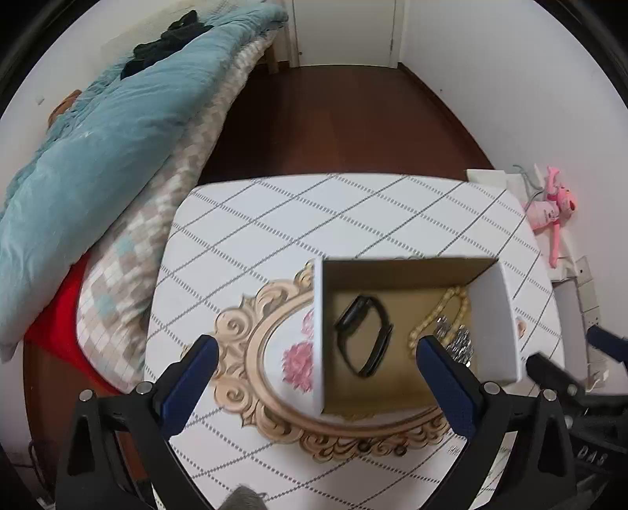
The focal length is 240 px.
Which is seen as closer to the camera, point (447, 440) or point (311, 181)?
point (447, 440)

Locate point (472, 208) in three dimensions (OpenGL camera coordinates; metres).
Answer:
(0.228, 0.085, -0.289)

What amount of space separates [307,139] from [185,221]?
2.956 ft

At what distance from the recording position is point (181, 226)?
0.294 meters

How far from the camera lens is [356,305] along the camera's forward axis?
208 millimetres

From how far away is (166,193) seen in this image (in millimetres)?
329

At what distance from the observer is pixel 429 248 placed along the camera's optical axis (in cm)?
26.4

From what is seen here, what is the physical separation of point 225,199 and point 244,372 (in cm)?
22.4

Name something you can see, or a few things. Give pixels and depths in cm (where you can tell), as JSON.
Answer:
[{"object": "blue duvet", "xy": [98, 141]}, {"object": "pink plush toy", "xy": [549, 208]}, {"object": "open cardboard box", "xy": [408, 270], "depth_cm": 20.3}, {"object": "black watch", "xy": [365, 333], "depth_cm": 22.7}, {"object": "white diamond-pattern cloth", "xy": [314, 219], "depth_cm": 28.7}, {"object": "beige bead necklace", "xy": [451, 306]}]

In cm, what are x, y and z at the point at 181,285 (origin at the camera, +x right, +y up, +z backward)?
(-16.0, -2.2, -25.7)

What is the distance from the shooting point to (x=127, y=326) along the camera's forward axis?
240mm

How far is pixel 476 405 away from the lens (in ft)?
0.183

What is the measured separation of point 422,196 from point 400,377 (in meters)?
0.232

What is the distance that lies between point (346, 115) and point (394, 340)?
1253 mm

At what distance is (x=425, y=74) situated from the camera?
1145mm

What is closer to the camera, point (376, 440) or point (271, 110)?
point (376, 440)

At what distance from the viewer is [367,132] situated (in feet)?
3.377

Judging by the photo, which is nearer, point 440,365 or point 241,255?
point 440,365
